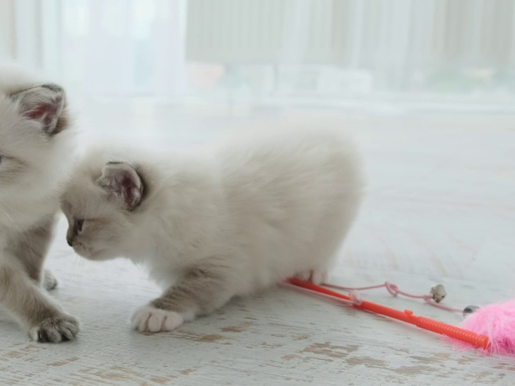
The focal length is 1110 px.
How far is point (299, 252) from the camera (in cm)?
93.6
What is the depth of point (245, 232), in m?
0.908
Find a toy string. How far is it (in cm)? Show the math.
Pixel: (391, 293)
Edges: (324, 285), (462, 310)
Span in pixels = sqrt((462 - 324)**2 + (310 - 285)**2) = 140 px
Actual span ~ 11.5 cm
Depth = focal length * actual span / span in pixels = 1110 * 11.5 / 140 = 91.2 cm
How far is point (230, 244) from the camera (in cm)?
89.9
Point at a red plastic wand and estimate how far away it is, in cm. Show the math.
Pixel: (401, 316)
Edges: (288, 280), (488, 343)
Span in pixels = sqrt((488 - 288)**2 + (343 - 280)**2) = 210 px
Actual span ~ 15.5 cm
Depth = focal length * actual span / span in pixels = 1110 * 15.5 / 210 = 81.9 cm
